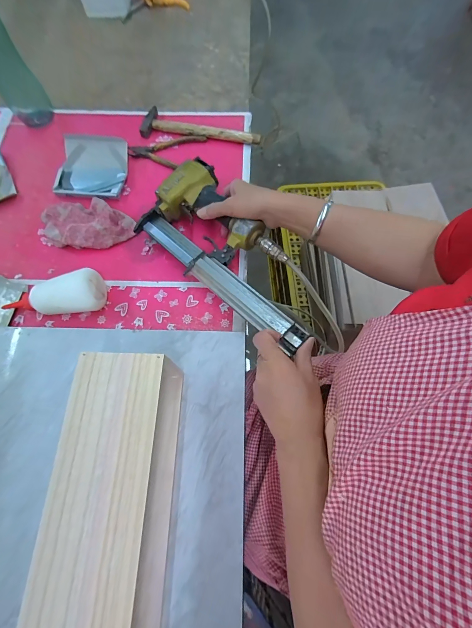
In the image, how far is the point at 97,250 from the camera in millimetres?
486

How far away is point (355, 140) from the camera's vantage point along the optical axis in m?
1.471

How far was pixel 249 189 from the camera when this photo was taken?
41.6 centimetres

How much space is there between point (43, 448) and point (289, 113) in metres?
1.804

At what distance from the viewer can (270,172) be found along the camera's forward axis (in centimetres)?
141.0

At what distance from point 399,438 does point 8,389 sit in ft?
1.595

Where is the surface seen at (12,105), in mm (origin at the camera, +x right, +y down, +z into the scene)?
(-469, -440, 580)

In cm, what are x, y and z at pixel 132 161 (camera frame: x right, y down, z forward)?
(-21.1, -31.1, 56.2)

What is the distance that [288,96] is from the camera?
5.729 ft

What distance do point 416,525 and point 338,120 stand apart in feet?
6.205

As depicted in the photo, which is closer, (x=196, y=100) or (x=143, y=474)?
(x=143, y=474)

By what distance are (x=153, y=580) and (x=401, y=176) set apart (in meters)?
1.849

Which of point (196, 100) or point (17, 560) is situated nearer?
point (17, 560)

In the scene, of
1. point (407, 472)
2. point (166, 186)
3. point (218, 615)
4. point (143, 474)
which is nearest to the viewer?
point (407, 472)

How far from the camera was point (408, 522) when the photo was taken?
0.153 m

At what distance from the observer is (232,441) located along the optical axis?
37.1 cm

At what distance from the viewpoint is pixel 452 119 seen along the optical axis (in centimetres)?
159.3

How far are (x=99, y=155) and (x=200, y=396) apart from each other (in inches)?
19.74

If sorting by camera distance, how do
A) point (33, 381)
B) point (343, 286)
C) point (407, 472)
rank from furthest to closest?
1. point (343, 286)
2. point (33, 381)
3. point (407, 472)

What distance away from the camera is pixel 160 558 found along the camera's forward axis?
0.318 meters

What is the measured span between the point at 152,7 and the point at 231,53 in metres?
0.296

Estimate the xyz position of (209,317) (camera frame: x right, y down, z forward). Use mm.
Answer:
(-42, 6, 440)
